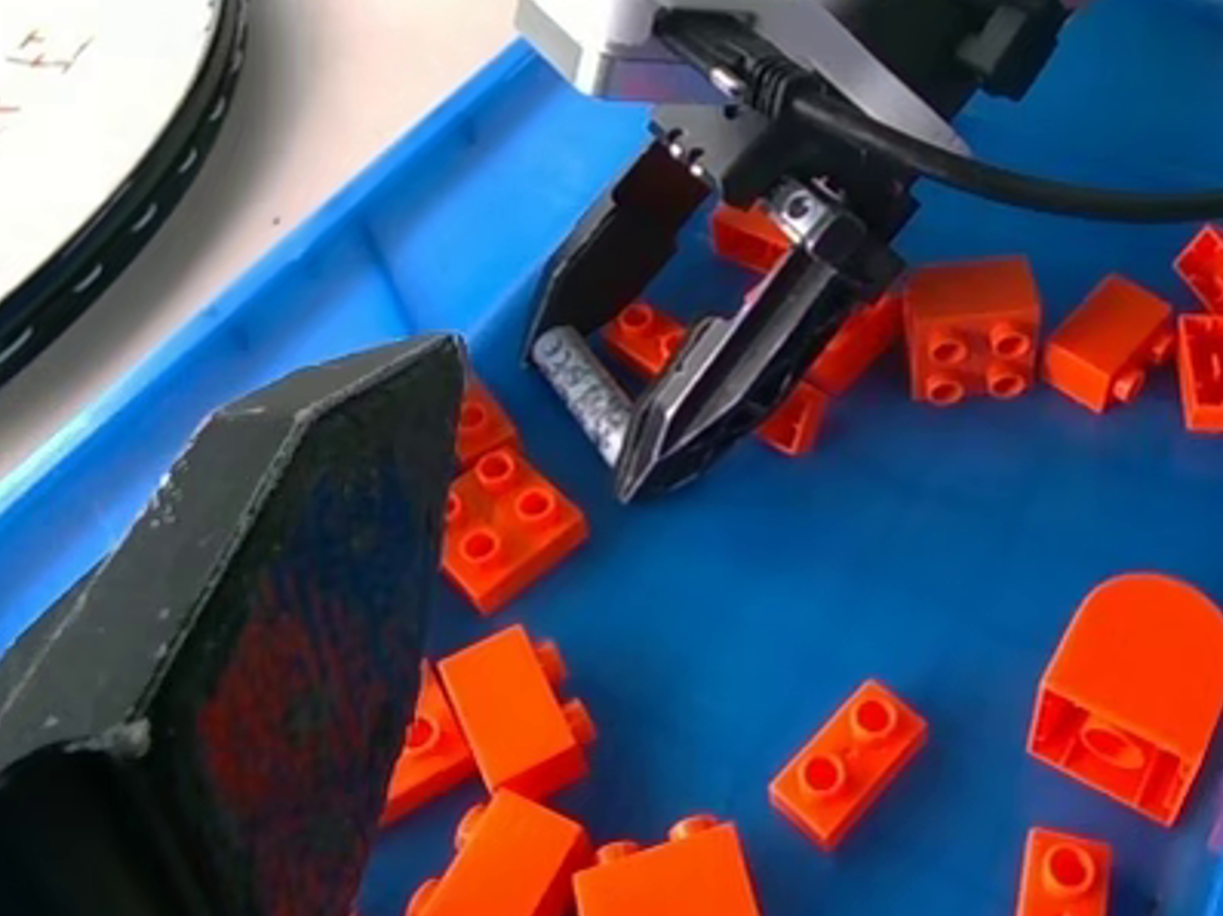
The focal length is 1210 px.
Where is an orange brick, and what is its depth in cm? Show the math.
Position in the image: (831, 782)
Endpoints: (796, 822), (903, 702)
Span in pixels = √((903 − 796)² + (822 − 702)²) = 161 px
Physical span ≈ 2.9 cm
Depth = focal length × physical span / span in pixels = 1210 × 2.9 / 161 = 21.8 cm
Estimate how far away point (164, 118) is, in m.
0.365
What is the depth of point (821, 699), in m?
0.241
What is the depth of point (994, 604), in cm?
25.1
